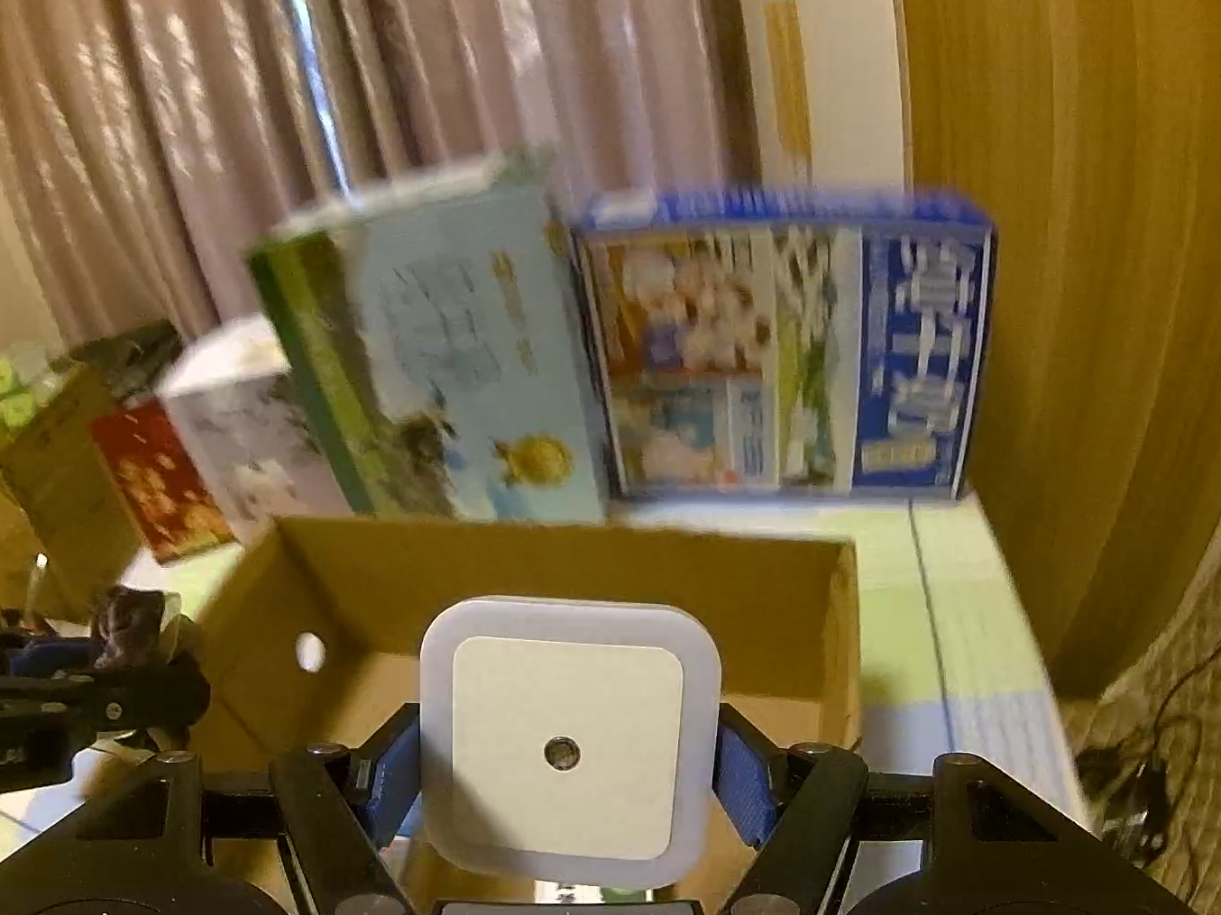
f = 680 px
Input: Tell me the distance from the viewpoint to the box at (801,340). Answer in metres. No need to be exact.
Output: Somewhere near 0.41 m.
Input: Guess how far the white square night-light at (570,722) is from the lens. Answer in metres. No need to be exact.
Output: 0.12 m or so.
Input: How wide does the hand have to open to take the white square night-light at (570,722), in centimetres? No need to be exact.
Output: roughly 6 cm
